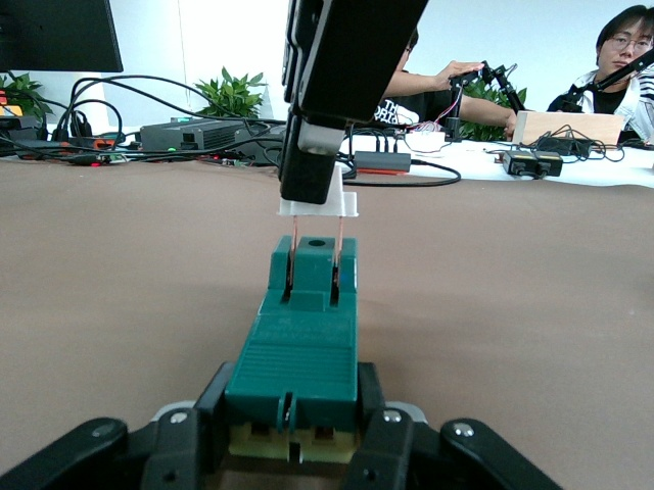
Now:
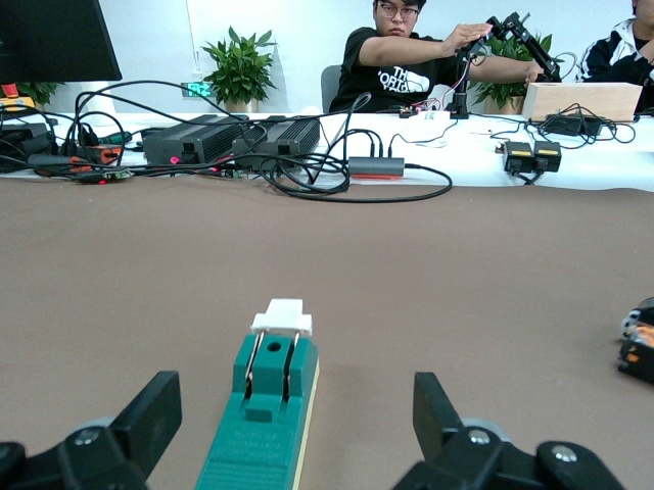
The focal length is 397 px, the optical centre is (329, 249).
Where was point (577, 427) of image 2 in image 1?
out of view
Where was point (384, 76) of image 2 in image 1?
[376, 108]
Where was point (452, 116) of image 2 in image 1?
[446, 139]
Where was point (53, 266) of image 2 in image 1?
[39, 219]
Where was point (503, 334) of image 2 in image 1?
[551, 277]
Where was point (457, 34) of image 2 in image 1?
[451, 67]
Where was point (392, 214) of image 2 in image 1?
[406, 194]
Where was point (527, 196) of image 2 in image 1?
[538, 187]
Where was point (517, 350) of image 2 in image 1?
[572, 289]
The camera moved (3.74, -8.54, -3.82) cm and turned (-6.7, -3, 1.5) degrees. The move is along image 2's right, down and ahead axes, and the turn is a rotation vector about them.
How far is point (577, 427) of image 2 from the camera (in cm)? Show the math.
Same point in image 1: out of view, so can't triangulate
Estimated depth ≈ 24.0 cm
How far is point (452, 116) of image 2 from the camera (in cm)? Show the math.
Same point in image 1: (446, 139)
Lens distortion: small
With the camera's turn undone = (446, 139) rotated by (6.7, 3, -1.5) degrees = (471, 81)
Disparity in y = 81 - 116 = -35 px
Pixels from centre = 81 - 249 = -168 px
Depth = (focal length * move down - pixels from centre * move ahead) / disparity = (397 * (-8.54) - (-168) * (-3.82)) / (-35) = (-3390.38 - 641.76) / (-35) = -4032.14 / (-35) = 115.2 cm
